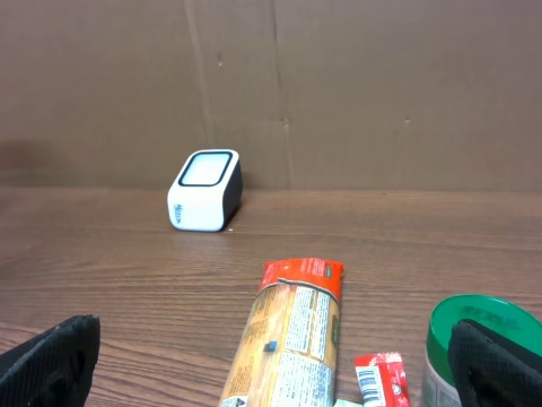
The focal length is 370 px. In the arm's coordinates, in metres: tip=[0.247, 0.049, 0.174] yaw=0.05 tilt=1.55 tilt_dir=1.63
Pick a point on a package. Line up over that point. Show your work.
Package: pixel (296, 332)
Where the gripper would land: below the image
Gap right in the image ≈ 0.001 m
Gap up in the image ≈ 0.151 m
Image right, in the arm's axes = (cos(yaw), sin(yaw)) = (cos(0.05), sin(0.05)) = (0.999, 0.050)
Image up, in the arm's axes = (-sin(yaw), cos(yaw)) = (-0.050, 0.999)
Move = gap right × image right + gap up × image up = 0.001 × (0.999, 0.050) + 0.151 × (-0.050, 0.999) = (-0.007, 0.151) m
New position = tip + move = (0.247, 0.049) + (-0.007, 0.151) = (0.240, 0.200) m
Distance to move = √((-0.007)² + 0.151²) = 0.151 m
Lined up before the move (within 0.02 m)? 0.151 ≥ 0.02, so no
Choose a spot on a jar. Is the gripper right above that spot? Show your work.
Jar: pixel (513, 325)
Where the gripper would land: below the image
Gap right in the image ≈ 0.135 m
Gap up in the image ≈ 0.098 m
Image right, in the arm's axes = (cos(yaw), sin(yaw)) = (cos(0.05), sin(0.05)) = (0.999, 0.050)
Image up, in the arm's axes = (-sin(yaw), cos(yaw)) = (-0.050, 0.999)
Move = gap right × image right + gap up × image up = 0.135 × (0.999, 0.050) + 0.098 × (-0.050, 0.999) = (0.130, 0.105) m
New position = tip + move = (0.247, 0.049) + (0.130, 0.105) = (0.377, 0.154) m
Distance to move = √(0.130² + 0.105²) = 0.167 m
Lined up (within 0.02 m)? 0.167 ≥ 0.02, so no
